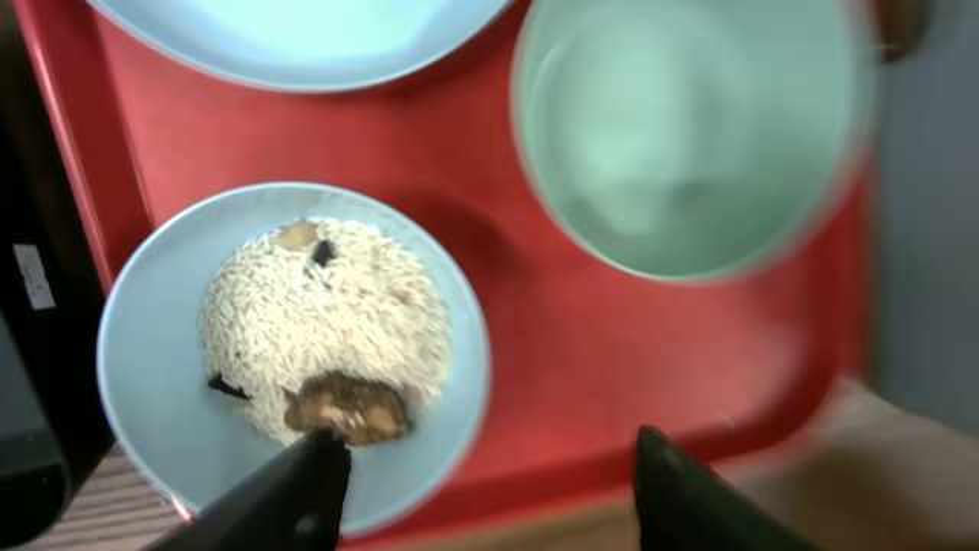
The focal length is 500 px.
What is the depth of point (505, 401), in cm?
21.9
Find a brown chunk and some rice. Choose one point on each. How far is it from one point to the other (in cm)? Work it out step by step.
Brown chunk: pixel (344, 404), depth ≈ 18.4 cm
Rice: pixel (300, 319), depth ≈ 19.4 cm
Difference across the image ≈ 3.7 cm
Depth difference = 19.4 - 18.4 = 1.0 cm
Distance = √(difference across the image² + depth difference²) = √(3.7² + 1.0²) = 3.8 cm
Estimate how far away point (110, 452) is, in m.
0.201
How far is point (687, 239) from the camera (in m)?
0.197
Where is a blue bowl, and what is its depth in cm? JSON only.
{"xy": [195, 446], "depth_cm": 17.4}
